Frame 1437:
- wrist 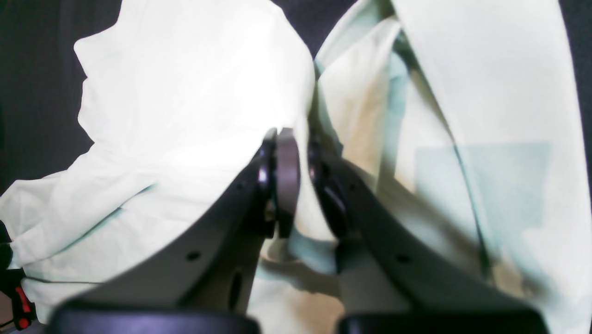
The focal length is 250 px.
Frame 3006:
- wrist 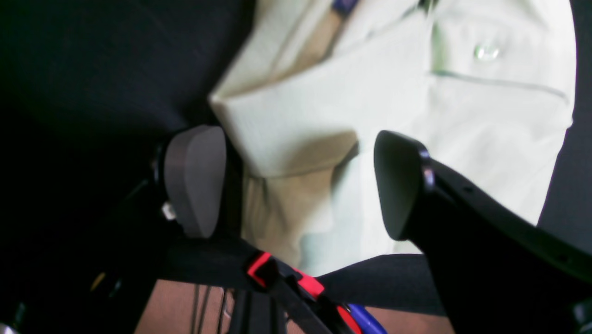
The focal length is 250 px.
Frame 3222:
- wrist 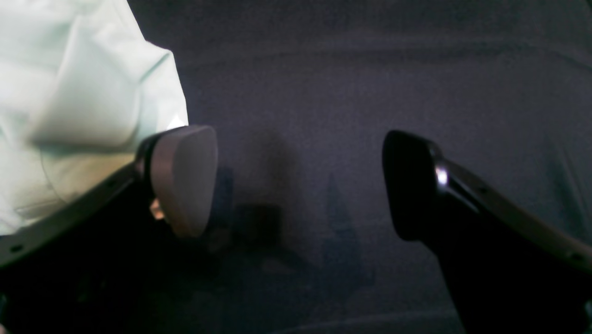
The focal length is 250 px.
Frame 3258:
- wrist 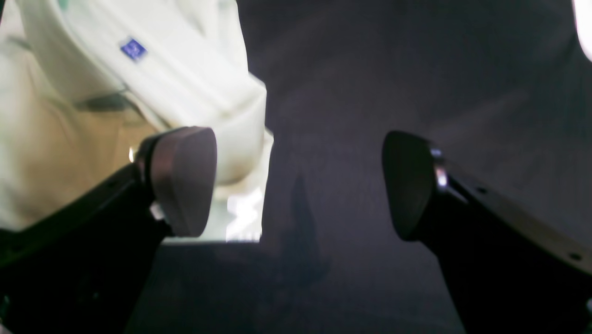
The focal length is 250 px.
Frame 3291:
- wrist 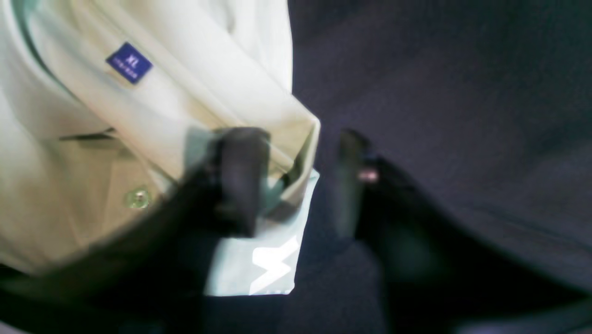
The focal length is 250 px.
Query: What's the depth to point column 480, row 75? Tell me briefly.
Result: The depth is 0.173 m.
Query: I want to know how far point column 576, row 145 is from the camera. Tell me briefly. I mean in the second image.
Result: I'd estimate 0.204 m.
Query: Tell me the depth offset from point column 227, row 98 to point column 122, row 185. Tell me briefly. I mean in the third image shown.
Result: I'd say -0.126 m.
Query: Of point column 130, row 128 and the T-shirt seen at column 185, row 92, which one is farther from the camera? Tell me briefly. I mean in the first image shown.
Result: Point column 130, row 128, it's more distant.
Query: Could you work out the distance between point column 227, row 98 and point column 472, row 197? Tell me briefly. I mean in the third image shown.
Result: About 0.170 m, straight-line.
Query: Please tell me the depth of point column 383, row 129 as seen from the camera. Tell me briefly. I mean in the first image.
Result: That's 0.112 m.
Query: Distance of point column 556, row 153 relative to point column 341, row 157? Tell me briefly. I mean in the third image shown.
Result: Approximately 0.218 m.
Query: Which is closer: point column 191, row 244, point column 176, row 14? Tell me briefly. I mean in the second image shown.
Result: Point column 176, row 14 is closest.
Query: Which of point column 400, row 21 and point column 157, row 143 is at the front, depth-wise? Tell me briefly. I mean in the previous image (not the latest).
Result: Point column 157, row 143 is the nearer one.
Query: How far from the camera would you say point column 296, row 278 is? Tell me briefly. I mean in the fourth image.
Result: The camera is 0.242 m from point column 296, row 278.
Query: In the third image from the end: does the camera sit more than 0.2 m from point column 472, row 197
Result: no
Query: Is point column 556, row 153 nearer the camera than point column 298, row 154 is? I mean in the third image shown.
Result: no
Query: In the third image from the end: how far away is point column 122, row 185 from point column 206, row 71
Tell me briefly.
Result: Roughly 0.145 m.
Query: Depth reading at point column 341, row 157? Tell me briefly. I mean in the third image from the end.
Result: It's about 0.207 m away.
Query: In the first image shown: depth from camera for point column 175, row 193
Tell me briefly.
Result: It's roughly 0.176 m from the lens.
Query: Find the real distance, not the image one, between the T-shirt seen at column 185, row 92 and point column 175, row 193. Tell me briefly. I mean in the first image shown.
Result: They're about 0.068 m apart.
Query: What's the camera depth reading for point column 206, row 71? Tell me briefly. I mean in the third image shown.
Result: Maybe 0.186 m.
